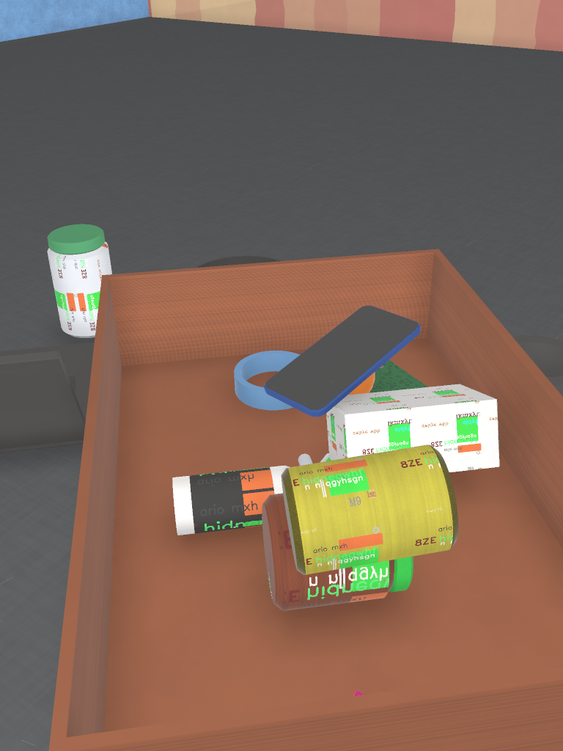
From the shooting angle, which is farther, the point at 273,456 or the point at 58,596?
the point at 273,456

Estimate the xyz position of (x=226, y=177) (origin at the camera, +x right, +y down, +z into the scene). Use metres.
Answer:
(-0.113, -0.404, 1.611)

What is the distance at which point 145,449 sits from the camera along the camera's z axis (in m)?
0.82

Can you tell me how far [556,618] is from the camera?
616 millimetres

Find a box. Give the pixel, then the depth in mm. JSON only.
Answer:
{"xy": [418, 422], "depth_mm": 702}

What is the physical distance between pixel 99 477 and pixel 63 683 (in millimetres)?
227

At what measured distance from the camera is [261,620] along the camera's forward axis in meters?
0.62

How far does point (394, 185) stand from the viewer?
1.54 m

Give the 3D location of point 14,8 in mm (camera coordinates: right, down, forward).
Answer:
(-1093, -1501, 3236)

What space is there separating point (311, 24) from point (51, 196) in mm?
2182

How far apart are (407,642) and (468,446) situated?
193 mm

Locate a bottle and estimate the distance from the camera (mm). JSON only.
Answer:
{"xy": [223, 499], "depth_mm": 680}

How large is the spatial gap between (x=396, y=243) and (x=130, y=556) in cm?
77.9

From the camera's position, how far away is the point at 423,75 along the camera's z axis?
2465 mm

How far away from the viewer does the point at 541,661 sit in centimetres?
58.2

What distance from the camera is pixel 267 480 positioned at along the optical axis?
0.69m

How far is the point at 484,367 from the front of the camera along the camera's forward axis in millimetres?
819

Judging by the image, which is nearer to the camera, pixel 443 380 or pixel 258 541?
pixel 258 541

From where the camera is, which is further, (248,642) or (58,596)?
(58,596)
